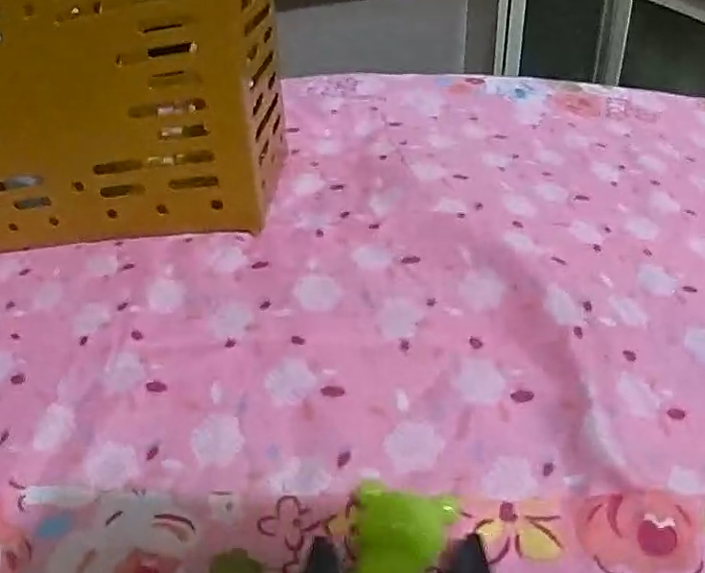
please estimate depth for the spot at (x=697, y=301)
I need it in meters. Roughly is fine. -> 0.18
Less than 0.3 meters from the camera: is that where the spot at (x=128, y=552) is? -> yes
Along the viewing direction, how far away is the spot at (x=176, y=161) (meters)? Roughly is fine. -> 0.21
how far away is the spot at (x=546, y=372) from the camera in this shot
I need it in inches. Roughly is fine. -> 6
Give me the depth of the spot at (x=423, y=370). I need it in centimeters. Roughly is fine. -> 16
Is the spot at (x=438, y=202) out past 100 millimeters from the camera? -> yes
